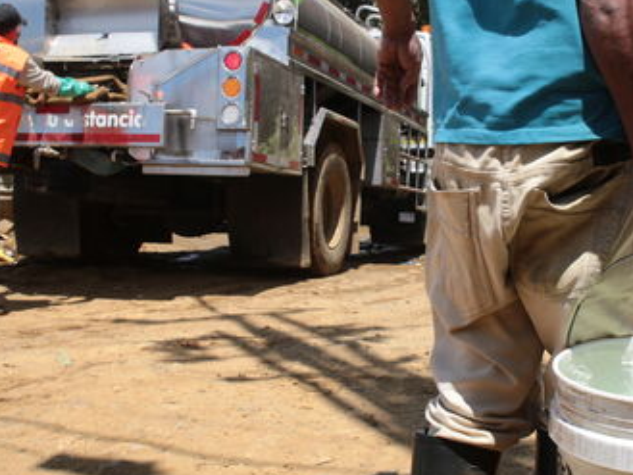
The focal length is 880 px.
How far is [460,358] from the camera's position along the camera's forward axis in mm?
1727

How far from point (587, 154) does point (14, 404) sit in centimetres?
261

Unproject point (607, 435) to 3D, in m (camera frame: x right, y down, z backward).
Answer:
(0.45, 0.31, -1.35)

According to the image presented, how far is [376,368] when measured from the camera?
3.90 metres

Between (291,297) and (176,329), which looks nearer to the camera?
(176,329)

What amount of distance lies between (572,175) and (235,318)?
366 cm

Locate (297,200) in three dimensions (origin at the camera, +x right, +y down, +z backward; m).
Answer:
(-0.13, -0.25, -6.13)

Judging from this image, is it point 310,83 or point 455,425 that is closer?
point 455,425

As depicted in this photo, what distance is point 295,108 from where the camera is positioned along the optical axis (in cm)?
581

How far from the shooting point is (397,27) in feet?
7.07

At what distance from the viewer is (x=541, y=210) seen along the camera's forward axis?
5.10ft

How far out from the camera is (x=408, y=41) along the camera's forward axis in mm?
2192

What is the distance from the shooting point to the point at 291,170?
577cm

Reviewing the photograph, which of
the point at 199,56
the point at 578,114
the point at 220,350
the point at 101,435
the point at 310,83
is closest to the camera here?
the point at 578,114

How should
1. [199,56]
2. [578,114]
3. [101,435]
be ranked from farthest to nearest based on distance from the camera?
[199,56] > [101,435] > [578,114]

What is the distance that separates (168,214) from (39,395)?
3311 mm

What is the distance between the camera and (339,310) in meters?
5.28

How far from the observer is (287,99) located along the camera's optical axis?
5.69m

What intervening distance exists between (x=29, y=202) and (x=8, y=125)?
53.2 inches

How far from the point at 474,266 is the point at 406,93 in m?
0.79

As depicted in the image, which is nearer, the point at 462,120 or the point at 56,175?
the point at 462,120

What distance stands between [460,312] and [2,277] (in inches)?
214

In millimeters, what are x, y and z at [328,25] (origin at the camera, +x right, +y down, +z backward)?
(89, -1592, -6588)
